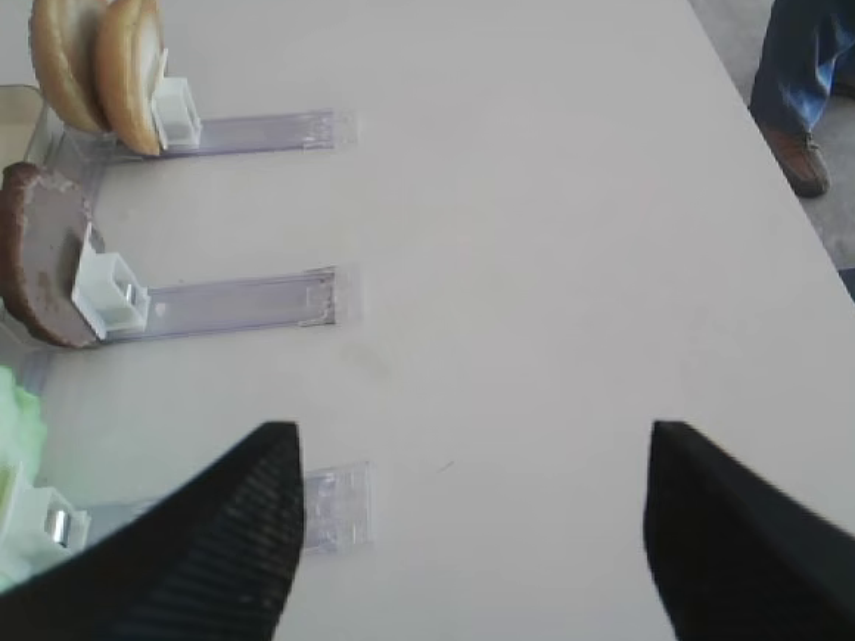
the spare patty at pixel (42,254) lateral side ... left
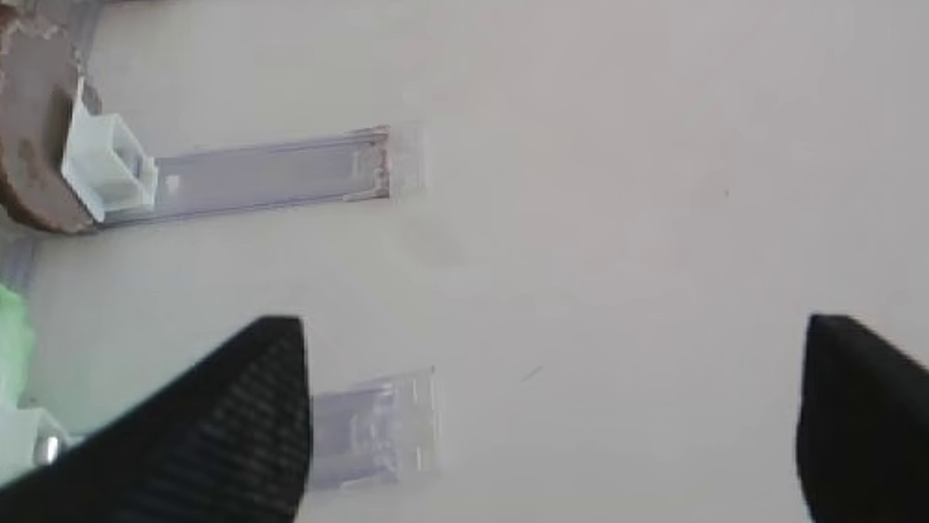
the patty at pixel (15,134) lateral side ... left
